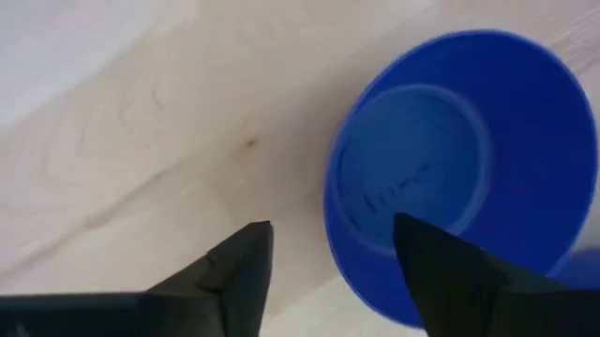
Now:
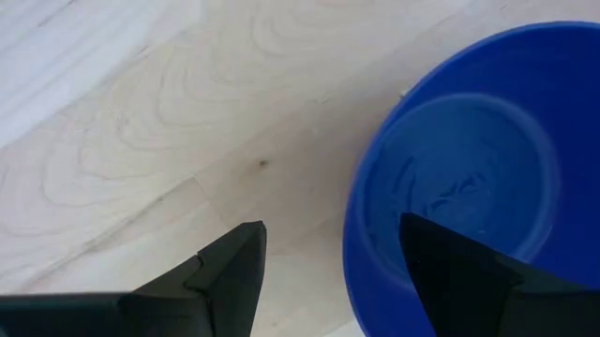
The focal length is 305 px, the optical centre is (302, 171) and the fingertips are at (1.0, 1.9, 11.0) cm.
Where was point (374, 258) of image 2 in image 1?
[351, 224]
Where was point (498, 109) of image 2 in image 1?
[445, 98]
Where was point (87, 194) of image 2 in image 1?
[88, 173]
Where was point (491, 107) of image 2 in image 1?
[440, 96]
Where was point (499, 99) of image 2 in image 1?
[448, 89]
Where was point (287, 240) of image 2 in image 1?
[276, 211]
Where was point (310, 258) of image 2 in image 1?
[295, 227]
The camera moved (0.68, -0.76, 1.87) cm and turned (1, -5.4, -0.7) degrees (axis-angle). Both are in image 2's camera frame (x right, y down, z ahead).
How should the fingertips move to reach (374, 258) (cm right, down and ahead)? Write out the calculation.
Same point in image 1: (351, 224)
Lens distortion: small
With the camera's turn undone = (351, 224) rotated by (-1, 5.4, 0.7) degrees = (381, 231)
Parallax in y = 231 − 258 = -27 px
Pixels from centre = 231 − 171 = 60 px
Depth = (focal length × move down − pixels from centre × move ahead) / parallax = (305 × (-0.76) − 60 × 1.87) / (-27) = (-231.8 − 112.2) / (-27) = -344 / (-27) = 12.7 cm
Right of the camera = (x − centre x) × depth / focal length = (374 − 302) × 12.7 / 305 = 3.0 cm
Down from the camera = (y − centre y) × depth / focal length = (258 − 171) × 12.7 / 305 = 3.6 cm
Offset = (right, down, depth) − fingertips = (3.0, 3.6, 12.7) − (1.0, 1.9, 11.0) = (2.0, 1.7, 1.7) cm
If I closed now, would that point be between the fingertips? no
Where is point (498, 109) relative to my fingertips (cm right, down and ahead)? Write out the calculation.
Same point in image 1: (445, 98)
Lens distortion: small, but the shift is too small to rely on once the turn is undone
Depth ≈ 12.7 cm
Right of the camera = (x − centre x) × depth / focal length = (498 − 302) × 12.7 / 305 = 8.2 cm
Down from the camera = (y − centre y) × depth / focal length = (109 − 171) × 12.7 / 305 = -2.6 cm
Offset = (right, down, depth) − fingertips = (8.2, -2.6, 12.7) − (1.0, 1.9, 11.0) = (7.2, -4.5, 1.7) cm
If I closed now, would that point be between the fingertips? no
